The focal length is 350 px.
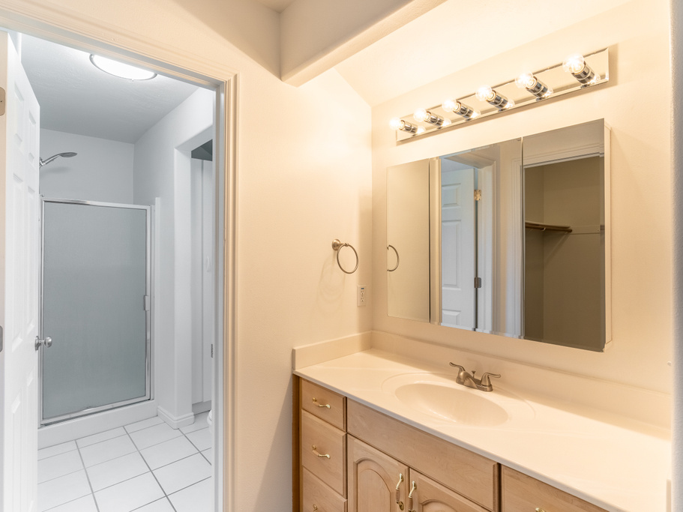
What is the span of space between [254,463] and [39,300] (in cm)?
210

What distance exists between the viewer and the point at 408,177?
1.70 metres

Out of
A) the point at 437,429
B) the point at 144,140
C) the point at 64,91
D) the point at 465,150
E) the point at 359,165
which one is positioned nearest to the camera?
the point at 437,429

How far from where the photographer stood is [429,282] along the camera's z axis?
1.63 m

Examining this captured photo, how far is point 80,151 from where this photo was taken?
3.08 metres

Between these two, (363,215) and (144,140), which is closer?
(363,215)

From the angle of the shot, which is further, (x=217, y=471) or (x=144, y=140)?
(x=144, y=140)

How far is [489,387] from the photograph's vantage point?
1.34m

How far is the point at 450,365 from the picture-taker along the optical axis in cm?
147

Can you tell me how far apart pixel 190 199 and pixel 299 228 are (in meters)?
1.59

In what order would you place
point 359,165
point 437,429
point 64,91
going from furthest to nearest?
1. point 64,91
2. point 359,165
3. point 437,429

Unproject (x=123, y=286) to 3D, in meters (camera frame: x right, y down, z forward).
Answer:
(-1.76, 0.25, 2.81)

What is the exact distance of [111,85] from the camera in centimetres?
219

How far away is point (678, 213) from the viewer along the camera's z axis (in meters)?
0.63

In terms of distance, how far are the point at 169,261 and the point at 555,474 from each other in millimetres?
2727

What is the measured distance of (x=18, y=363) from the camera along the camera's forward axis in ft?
4.04

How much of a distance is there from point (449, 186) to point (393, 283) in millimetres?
537

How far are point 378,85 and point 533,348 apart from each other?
4.51 feet

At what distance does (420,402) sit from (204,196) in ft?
7.66

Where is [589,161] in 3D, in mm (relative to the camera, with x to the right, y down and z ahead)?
(808, -308, 1162)

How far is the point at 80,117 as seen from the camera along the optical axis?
2.68 m

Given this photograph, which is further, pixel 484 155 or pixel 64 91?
pixel 64 91

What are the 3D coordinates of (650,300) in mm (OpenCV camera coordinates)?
(941, 135, 1091)
